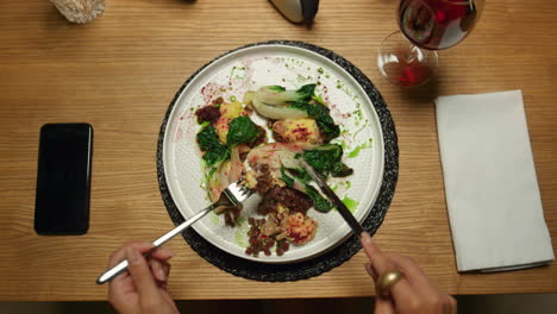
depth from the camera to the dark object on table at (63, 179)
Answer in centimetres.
72.4
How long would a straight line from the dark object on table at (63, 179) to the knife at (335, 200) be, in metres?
0.368
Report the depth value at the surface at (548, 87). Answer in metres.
0.726
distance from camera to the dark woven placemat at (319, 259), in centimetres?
68.4
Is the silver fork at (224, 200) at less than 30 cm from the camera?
no
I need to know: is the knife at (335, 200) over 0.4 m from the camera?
yes
